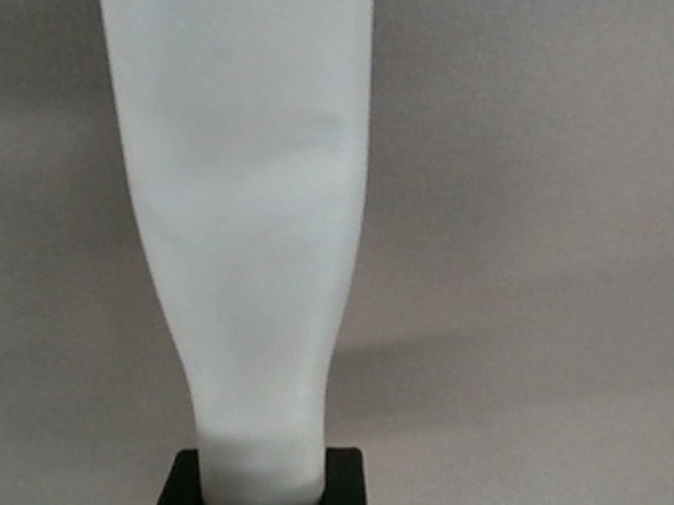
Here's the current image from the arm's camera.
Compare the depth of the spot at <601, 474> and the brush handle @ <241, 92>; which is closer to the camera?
The brush handle @ <241, 92>.
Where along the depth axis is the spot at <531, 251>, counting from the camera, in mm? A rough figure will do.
Roughly 180 mm.
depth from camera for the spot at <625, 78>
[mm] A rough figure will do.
Roughly 163 mm.
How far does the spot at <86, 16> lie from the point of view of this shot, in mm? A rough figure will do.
The spot at <86, 16> sits about 149 mm away.
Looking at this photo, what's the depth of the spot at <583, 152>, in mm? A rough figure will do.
Close to 170 mm.
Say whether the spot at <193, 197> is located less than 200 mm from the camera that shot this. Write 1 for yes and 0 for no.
1
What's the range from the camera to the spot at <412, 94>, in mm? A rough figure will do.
161 mm, roughly.
